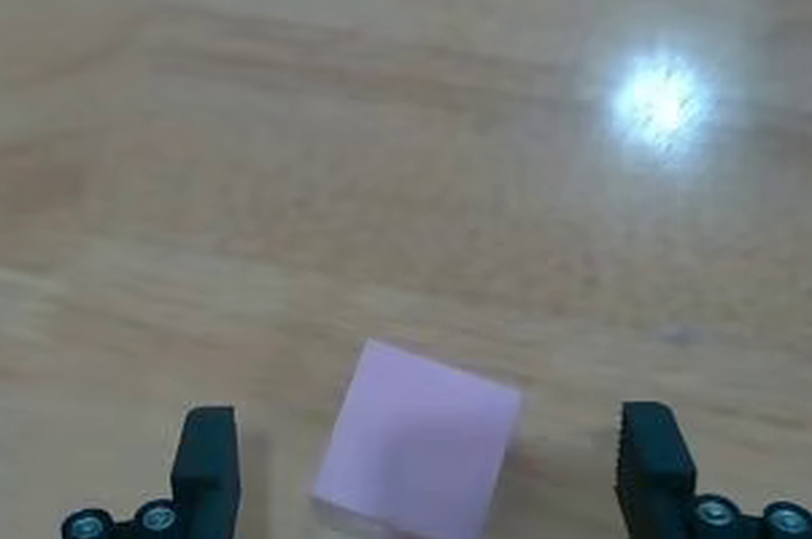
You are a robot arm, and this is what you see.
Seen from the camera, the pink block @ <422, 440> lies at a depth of 184 millimeters.
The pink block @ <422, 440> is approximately 29 millimeters in width.
